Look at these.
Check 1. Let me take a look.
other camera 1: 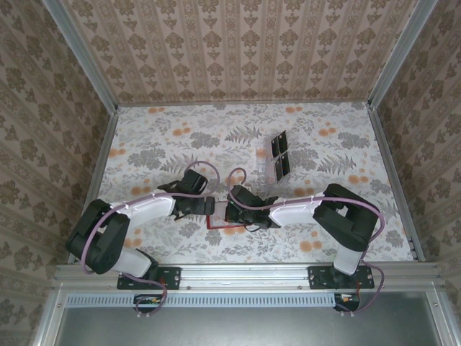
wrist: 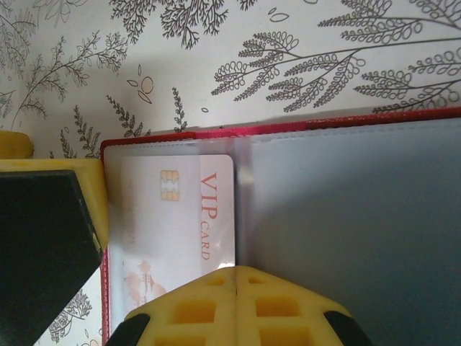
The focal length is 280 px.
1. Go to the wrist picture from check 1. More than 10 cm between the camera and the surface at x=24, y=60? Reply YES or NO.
YES
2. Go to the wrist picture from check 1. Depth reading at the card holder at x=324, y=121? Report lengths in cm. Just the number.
8.2
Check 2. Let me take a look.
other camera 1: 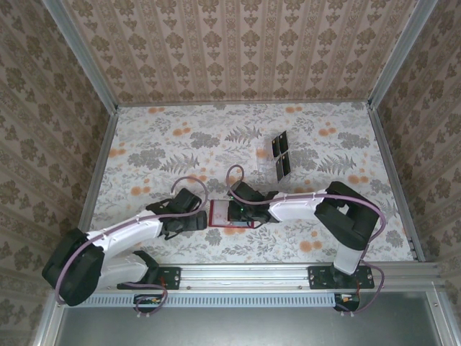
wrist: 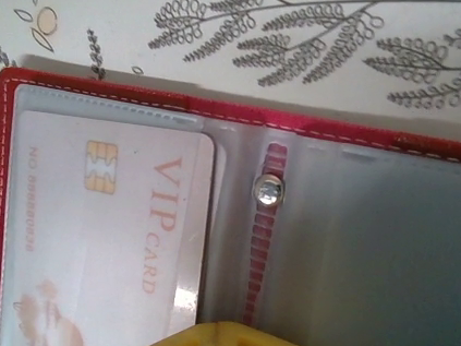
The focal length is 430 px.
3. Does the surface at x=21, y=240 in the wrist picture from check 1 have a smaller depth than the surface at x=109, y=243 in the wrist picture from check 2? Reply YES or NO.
YES
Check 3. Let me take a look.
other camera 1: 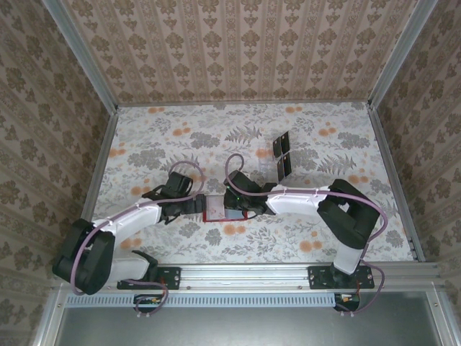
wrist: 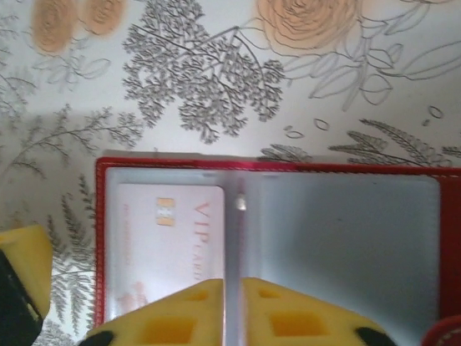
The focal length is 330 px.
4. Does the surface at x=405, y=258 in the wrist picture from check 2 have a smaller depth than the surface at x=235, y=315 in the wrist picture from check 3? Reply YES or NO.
YES
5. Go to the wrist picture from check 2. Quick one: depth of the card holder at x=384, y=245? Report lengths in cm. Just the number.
7.9
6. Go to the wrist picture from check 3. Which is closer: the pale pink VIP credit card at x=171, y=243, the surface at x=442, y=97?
surface at x=442, y=97
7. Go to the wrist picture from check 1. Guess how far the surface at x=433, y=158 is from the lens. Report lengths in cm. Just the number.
6.8
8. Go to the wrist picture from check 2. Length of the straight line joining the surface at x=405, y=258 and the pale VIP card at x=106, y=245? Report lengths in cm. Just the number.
6.6
